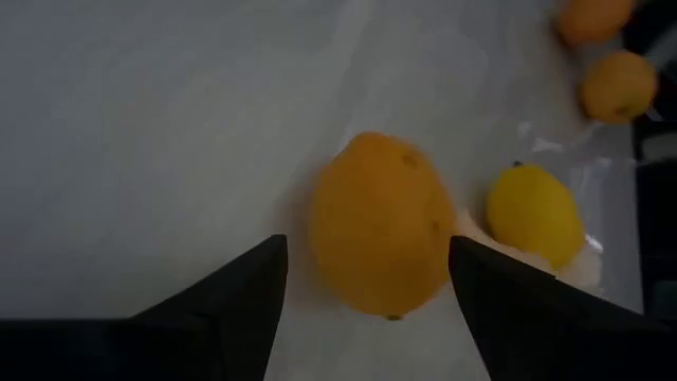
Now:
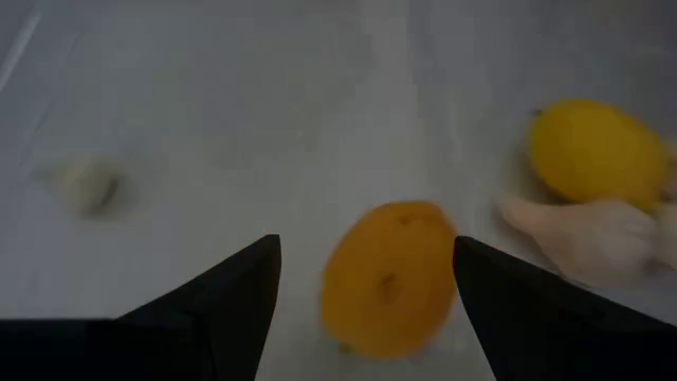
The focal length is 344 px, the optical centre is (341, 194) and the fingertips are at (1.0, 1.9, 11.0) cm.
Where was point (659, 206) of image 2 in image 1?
[563, 270]
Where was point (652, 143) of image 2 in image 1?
[579, 229]
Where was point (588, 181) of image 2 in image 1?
[527, 235]
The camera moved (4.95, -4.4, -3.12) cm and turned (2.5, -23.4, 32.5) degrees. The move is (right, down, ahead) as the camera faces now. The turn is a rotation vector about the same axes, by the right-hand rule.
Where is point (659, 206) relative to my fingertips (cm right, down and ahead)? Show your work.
Match in image 1: (563, 270)
Lens distortion: small
Without the rotation = (563, 270) rotated by (-2.5, 23.4, -32.5) degrees = (867, 74)
Parallax in x = 867 - 659 = 208 px
Pixels from centre = 867 - 341 = 526 px
Depth = (focal length · move right - pixels from centre · move ahead) / parallax = (344 · 4.95 - 526 · (-3.12)) / 208 = (1702.8 - (-1641.12)) / 208 = 3343.92 / 208 = 16.1 cm
Right of the camera ≈ 15.1 cm
Down from the camera ≈ 0.6 cm
Offset = (right, down, depth) - fingertips = (15.1, 0.6, 16.1) - (1.0, 1.9, 11.0) = (14.1, -1.3, 5.1) cm
Is that point where the fingertips would close? no
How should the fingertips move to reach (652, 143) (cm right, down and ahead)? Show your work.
Match in image 1: (579, 229)
Lens distortion: small
Without the rotation = (579, 229) rotated by (-2.5, 23.4, -32.5) degrees = (853, 8)
Parallax in x = 853 - 652 = 201 px
Pixels from centre = 853 - 341 = 512 px
Depth = (focal length · move right - pixels from centre · move ahead) / parallax = (344 · 4.95 - 512 · (-3.12)) / 201 = (1702.8 - (-1597.44)) / 201 = 3300.24 / 201 = 16.4 cm
Right of the camera ≈ 15.1 cm
Down from the camera ≈ -2.5 cm
Offset = (right, down, depth) - fingertips = (15.1, -2.5, 16.4) - (1.0, 1.9, 11.0) = (14.1, -4.4, 5.4) cm
Is that point where the fingertips would close? no
